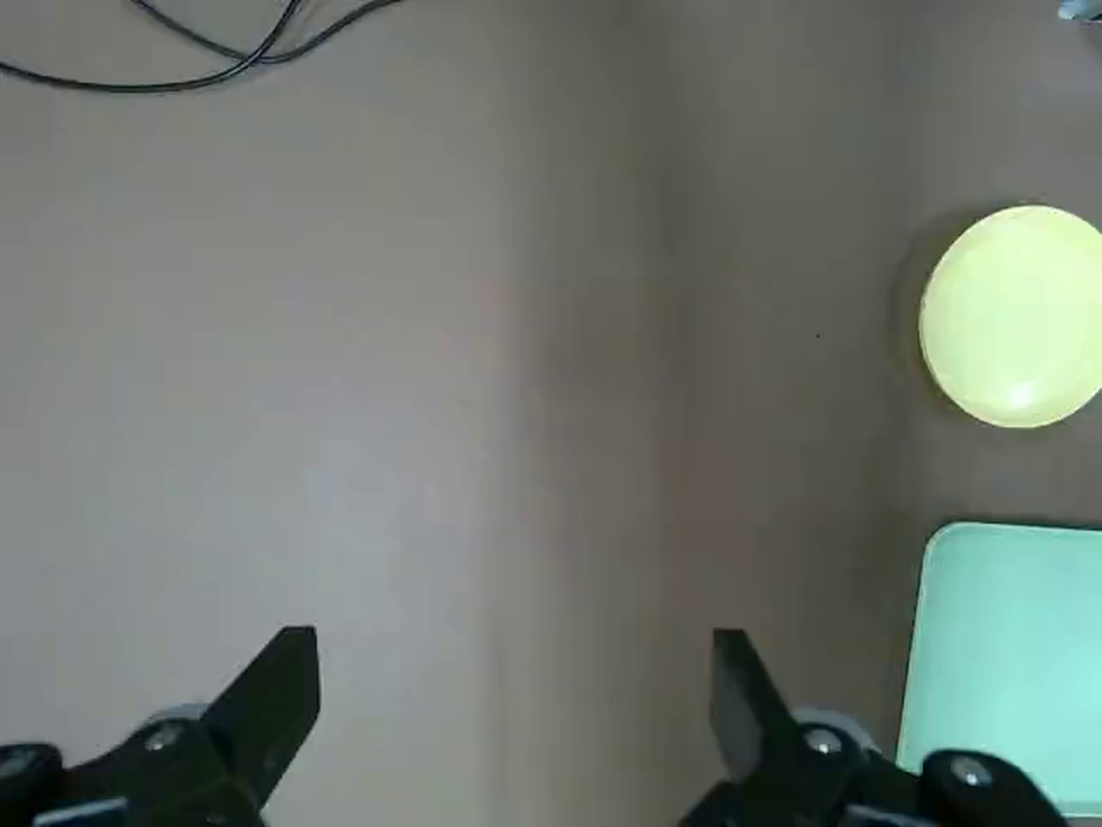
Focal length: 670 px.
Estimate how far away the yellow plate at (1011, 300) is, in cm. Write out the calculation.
Real size ≈ 18.3 cm
Edge pixels: (1010, 209), (1010, 426)
Size in pixels = 426 - 209 = 217 px
Distance = focal length · real size / size in pixels = 670 · 18.3 / 217 = 56.5 cm
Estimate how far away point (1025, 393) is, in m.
0.579
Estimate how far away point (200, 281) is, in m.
0.519
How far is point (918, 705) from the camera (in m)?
0.595
